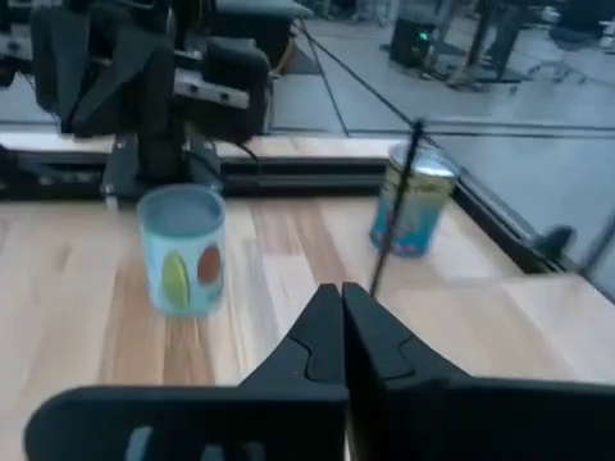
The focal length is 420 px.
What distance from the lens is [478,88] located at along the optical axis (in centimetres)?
414.6

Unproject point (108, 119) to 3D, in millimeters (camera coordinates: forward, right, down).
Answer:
(211, -102, -57)

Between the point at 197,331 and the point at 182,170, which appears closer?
the point at 197,331

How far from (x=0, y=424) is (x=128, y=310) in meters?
0.11

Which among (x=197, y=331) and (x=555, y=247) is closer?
(x=197, y=331)

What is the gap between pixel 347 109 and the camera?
314.7cm

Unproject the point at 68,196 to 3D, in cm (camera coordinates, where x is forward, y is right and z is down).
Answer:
(45.1, -26.4, -3.7)

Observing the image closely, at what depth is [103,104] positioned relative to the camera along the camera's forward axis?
0.670 feet

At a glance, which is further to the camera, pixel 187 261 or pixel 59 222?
pixel 59 222

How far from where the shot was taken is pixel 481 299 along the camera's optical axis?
0.33m

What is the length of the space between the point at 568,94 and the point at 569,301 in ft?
15.44

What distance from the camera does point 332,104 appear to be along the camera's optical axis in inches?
126.71

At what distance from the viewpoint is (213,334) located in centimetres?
32.8

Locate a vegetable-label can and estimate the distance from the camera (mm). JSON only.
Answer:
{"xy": [185, 250], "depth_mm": 301}

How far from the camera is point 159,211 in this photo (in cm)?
31.4

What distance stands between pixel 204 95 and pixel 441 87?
4205mm

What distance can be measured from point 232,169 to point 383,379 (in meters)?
0.48

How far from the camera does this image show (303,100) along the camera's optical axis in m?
3.20
